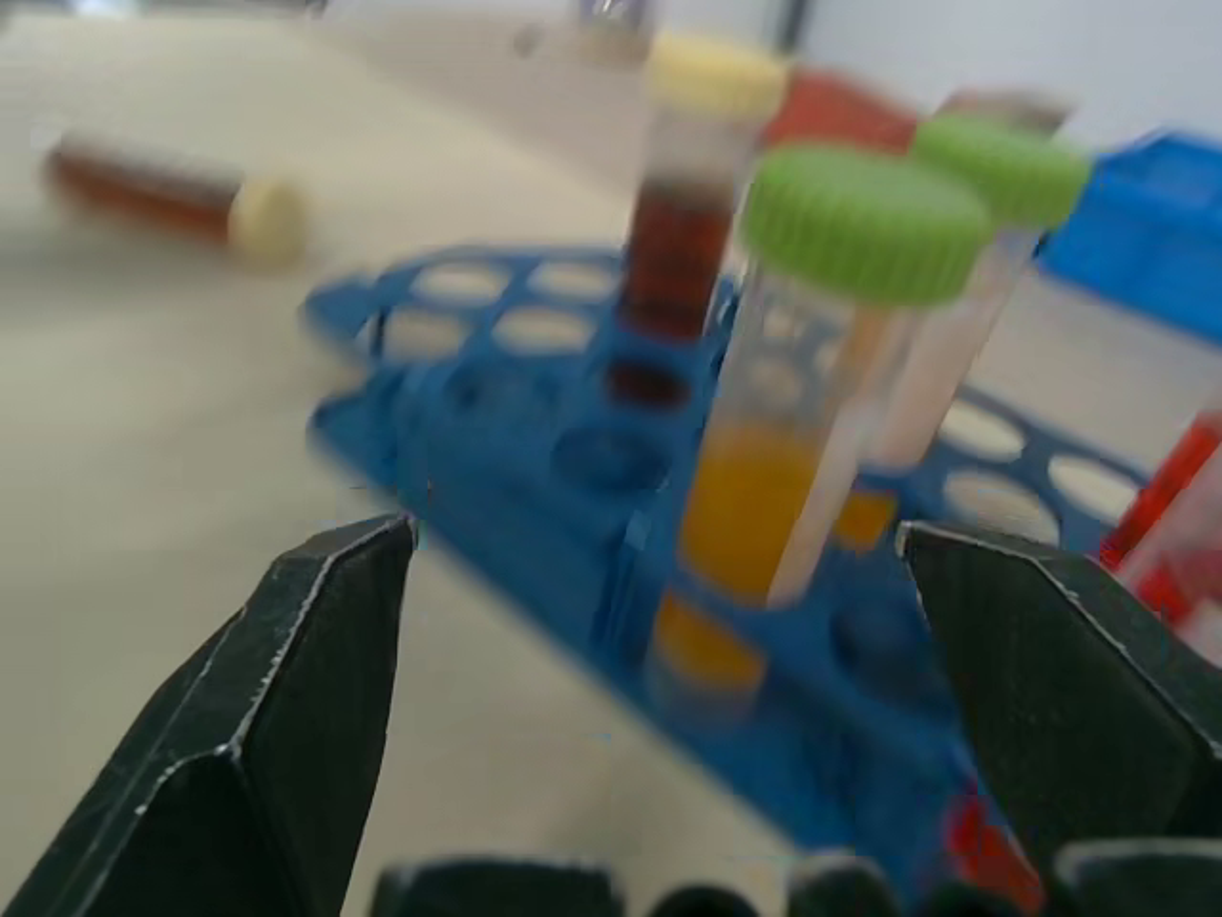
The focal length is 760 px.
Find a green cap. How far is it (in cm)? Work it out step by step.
Position in the image: (871, 228)
Edge pixels: (754, 182), (973, 267)
Size in pixels = √((973 − 754)² + (267 − 182)²) = 235 px
True size ≈ 3.0 cm
Distance = focal length × true size / size in pixels = 760 × 3.0 / 235 = 9.7 cm
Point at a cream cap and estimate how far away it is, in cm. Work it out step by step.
Position in the image: (701, 75)
Edge pixels: (648, 62), (785, 94)
Size in pixels = √((785 − 648)² + (94 − 62)²) = 141 px
True size ≈ 3.2 cm
Distance = focal length × true size / size in pixels = 760 × 3.2 / 141 = 17.2 cm
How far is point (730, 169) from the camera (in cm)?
17.8
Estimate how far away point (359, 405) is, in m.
0.217
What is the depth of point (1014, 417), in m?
0.210
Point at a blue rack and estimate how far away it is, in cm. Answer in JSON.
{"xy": [554, 486], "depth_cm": 15.8}
